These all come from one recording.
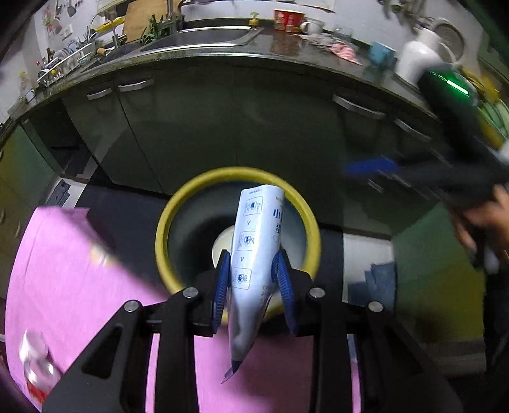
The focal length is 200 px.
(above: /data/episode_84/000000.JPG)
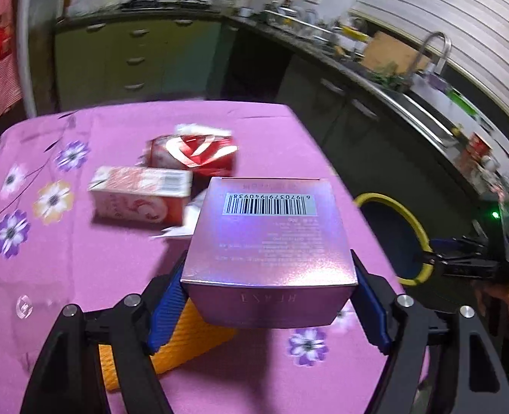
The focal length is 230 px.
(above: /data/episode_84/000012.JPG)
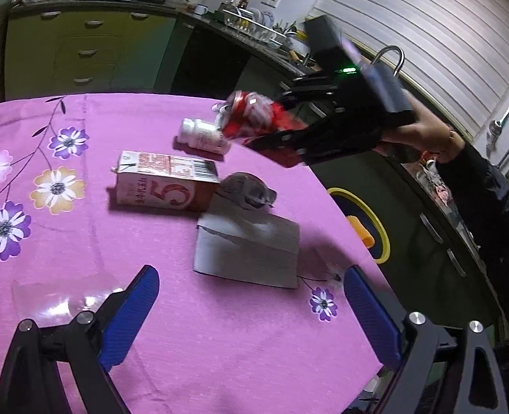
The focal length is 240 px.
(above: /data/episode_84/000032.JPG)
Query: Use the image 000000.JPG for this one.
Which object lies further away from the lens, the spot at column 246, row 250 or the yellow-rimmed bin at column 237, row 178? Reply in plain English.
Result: The yellow-rimmed bin at column 237, row 178 is further.
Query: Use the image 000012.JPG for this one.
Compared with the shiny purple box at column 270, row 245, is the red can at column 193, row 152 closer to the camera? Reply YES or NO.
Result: NO.
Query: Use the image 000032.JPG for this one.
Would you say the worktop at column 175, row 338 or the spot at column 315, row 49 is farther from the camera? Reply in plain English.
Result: The worktop at column 175, row 338 is the more distant one.
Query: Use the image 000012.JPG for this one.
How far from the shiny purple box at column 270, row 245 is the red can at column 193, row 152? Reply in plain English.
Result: Around 188 mm.
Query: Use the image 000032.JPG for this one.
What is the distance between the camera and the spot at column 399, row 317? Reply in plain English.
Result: Roughly 72 mm from the viewpoint.
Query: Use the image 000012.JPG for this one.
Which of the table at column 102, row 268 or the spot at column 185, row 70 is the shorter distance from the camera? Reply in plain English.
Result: The table at column 102, row 268 sits closer.
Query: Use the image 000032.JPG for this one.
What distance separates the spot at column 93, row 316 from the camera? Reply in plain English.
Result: 65 mm or so.
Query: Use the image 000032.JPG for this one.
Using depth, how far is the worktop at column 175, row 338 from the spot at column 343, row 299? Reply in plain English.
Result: I get 234 mm.
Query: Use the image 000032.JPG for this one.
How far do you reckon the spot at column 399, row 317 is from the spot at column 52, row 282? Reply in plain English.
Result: Best guess: 253 mm.
